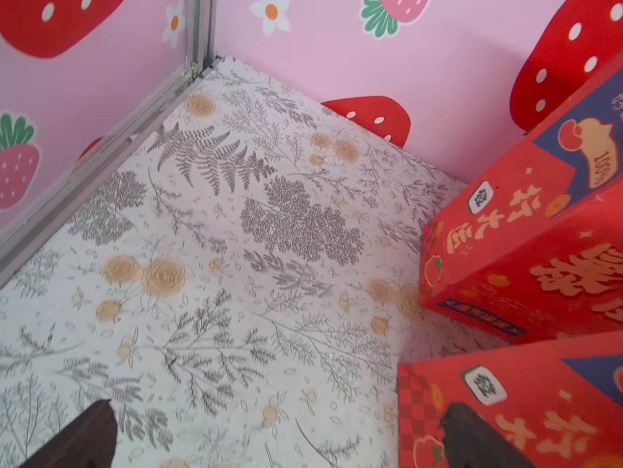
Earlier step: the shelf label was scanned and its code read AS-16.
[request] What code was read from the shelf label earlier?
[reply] AS-16
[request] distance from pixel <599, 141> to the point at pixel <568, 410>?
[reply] 16.7 cm
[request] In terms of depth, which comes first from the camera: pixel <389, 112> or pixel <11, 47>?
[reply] pixel <11, 47>
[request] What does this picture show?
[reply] It shows red printed boxes on a white surface with a plant pattern, in front of pink walls decorated with strawberries.
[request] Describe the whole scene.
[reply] A white surface printed with grey ferns, sprigs and tan round blooms fills most of the view, with pink strawberry-patterned walls behind it. Red boxes with Chinese characters and blue areas are on the right. Two dark, blurry gripper tips show at the bottom edge.
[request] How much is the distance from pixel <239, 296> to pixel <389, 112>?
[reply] 32.5 cm
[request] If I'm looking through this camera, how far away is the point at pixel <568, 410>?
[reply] 20.1 cm
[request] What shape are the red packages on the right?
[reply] They are rectangular boxes.
